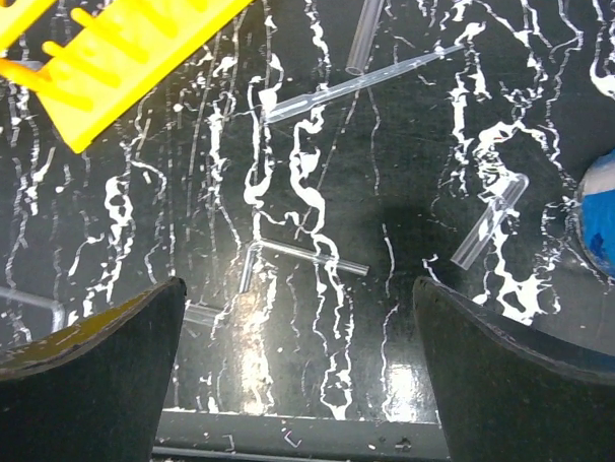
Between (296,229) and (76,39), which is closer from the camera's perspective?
(296,229)

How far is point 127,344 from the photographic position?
0.322ft

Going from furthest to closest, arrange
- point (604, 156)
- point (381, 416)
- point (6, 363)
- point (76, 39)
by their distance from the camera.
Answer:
point (76, 39) > point (381, 416) > point (604, 156) > point (6, 363)

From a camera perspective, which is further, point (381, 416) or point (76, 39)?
point (76, 39)

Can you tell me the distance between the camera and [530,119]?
0.280 m

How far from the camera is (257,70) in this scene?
32.3cm

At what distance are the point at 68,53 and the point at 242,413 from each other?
0.303 m

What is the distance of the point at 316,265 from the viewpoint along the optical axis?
1.013ft

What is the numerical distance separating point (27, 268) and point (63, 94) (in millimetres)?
166

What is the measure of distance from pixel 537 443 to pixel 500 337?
2.3cm

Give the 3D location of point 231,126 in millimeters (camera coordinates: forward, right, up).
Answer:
(326, -62, 85)

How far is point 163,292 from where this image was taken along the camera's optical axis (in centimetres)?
12.6

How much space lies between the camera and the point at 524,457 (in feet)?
0.249

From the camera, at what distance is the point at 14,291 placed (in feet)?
1.206

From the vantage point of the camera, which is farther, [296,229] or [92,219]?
[92,219]

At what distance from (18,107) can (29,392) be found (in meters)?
0.410

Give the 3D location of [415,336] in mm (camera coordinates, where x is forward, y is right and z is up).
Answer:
(292, 80, -78)

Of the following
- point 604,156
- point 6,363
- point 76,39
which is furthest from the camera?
point 76,39

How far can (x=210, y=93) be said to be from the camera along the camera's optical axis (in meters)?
0.331

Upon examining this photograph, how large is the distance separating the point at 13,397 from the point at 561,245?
1.011 ft

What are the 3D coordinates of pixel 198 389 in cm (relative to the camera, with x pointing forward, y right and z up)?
(32.7, -9.1, -13.2)

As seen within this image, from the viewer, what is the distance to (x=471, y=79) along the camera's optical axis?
28.9 centimetres

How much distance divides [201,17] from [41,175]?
0.676 ft
